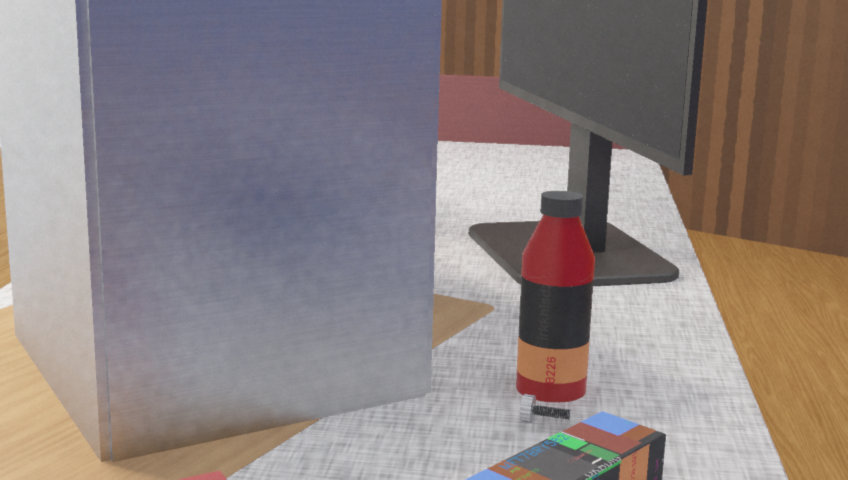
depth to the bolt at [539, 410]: 78 cm
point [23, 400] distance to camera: 80 cm
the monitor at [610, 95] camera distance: 106 cm
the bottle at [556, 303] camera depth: 80 cm
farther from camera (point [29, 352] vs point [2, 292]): point [2, 292]
